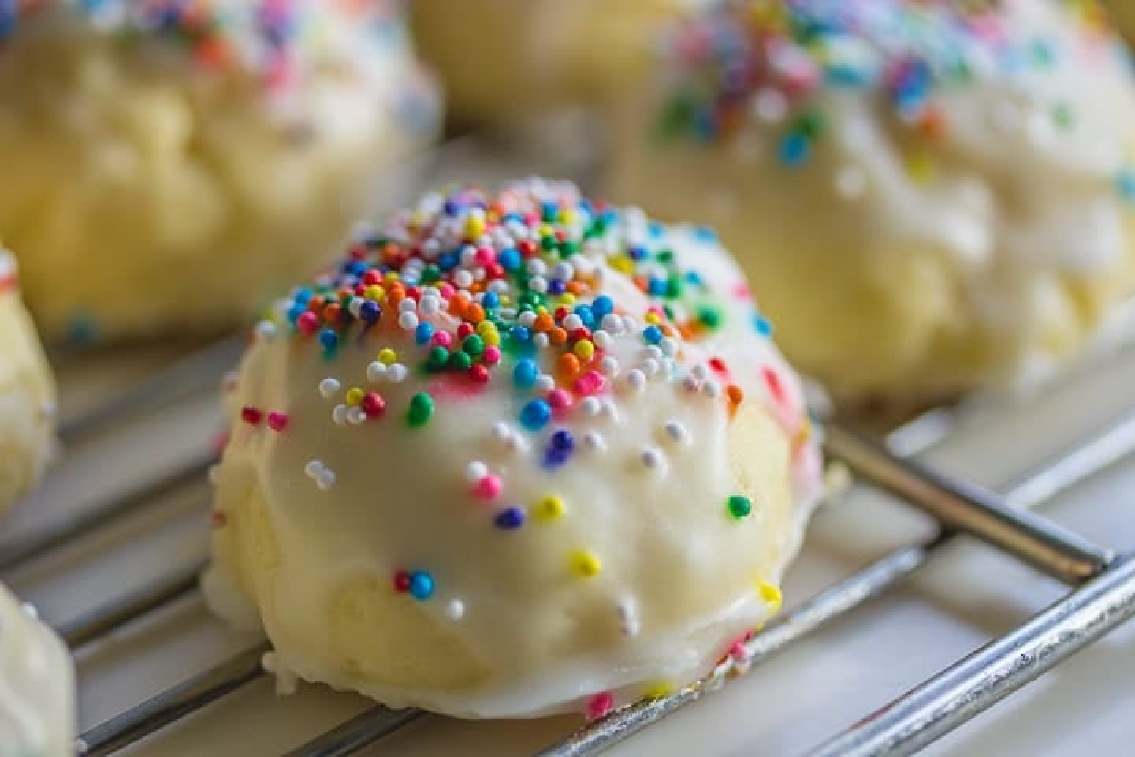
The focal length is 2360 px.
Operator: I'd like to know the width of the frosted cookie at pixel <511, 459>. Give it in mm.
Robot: About 43 mm
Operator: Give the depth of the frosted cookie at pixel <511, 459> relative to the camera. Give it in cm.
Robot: About 16.6 cm
